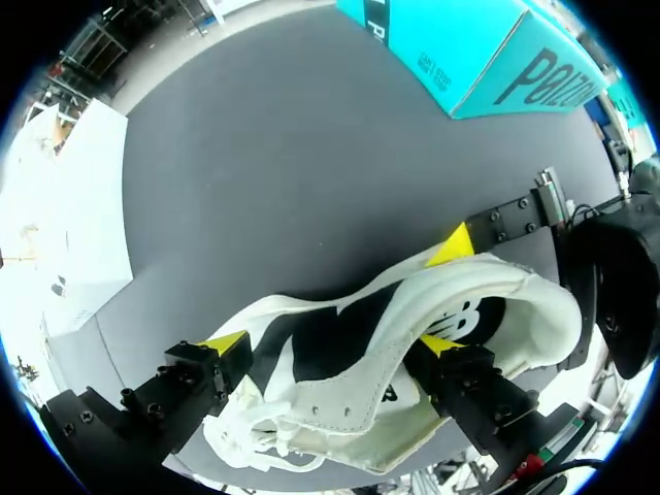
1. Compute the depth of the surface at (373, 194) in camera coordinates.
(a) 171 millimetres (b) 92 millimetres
a
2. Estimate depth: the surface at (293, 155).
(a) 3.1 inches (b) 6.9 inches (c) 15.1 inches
b
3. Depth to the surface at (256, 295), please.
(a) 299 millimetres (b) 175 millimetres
b
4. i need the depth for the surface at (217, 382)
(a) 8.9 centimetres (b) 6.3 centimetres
b
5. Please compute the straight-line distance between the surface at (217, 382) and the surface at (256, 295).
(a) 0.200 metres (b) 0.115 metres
b
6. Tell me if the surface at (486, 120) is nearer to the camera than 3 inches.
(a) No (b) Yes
a
